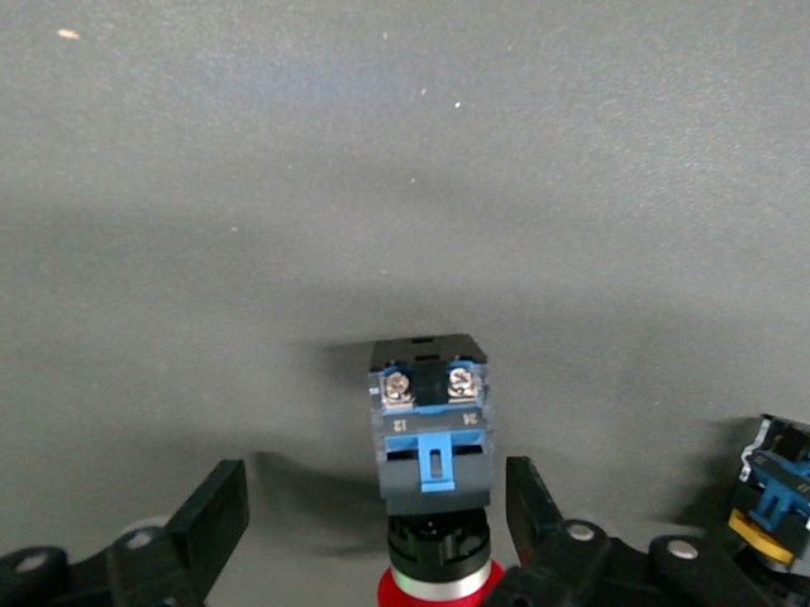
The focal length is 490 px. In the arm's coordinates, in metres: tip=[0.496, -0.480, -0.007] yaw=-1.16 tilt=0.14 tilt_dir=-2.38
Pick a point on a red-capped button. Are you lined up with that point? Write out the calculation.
Red-capped button: pixel (429, 443)
Going straight down, the gripper lands at: (378, 494)
Offset right in the image ≈ 0.014 m
Offset up in the image ≈ 0.040 m
Image right, in the arm's axes = (cos(yaw), sin(yaw)) = (cos(-1.16), sin(-1.16)) = (0.399, -0.917)
Image up, in the arm's axes = (-sin(yaw), cos(yaw)) = (0.917, 0.399)
Move = offset right × image right + offset up × image up = 0.014 × (0.399, -0.917) + 0.040 × (0.917, 0.399) = (0.042, 0.003) m
Target = tip + move = (0.496, -0.480) + (0.042, 0.003) = (0.538, -0.477) m
Length of the move = √(0.042² + 0.003²) = 0.042 m
Lined up (within 0.02 m)? 0.042 ≥ 0.02, so no
